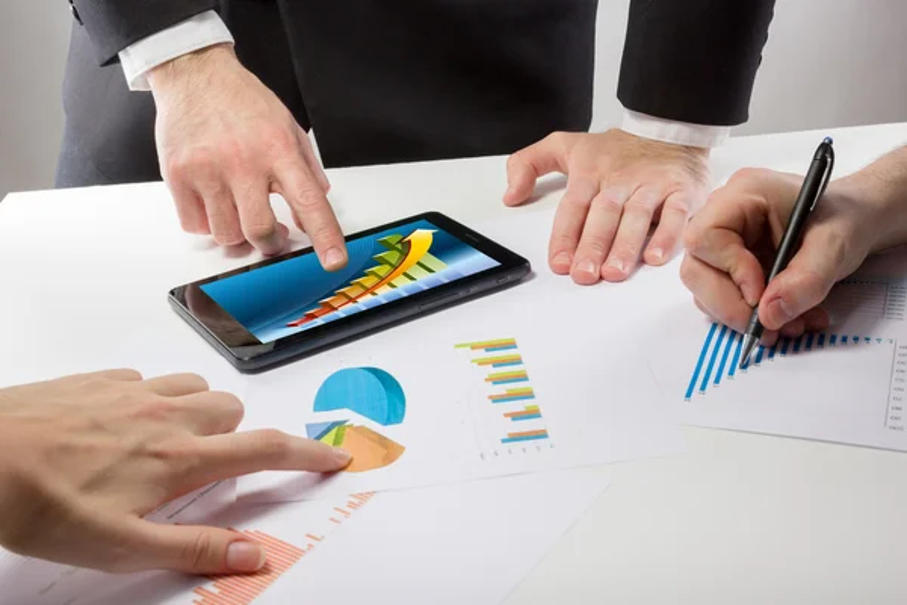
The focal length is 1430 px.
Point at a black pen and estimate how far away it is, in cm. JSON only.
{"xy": [794, 230], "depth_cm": 79.2}
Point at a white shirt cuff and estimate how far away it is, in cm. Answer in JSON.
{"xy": [171, 46], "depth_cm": 101.1}
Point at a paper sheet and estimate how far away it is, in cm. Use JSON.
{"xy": [475, 389], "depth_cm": 74.6}
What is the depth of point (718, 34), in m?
1.029
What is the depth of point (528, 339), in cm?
79.2
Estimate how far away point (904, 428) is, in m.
0.712
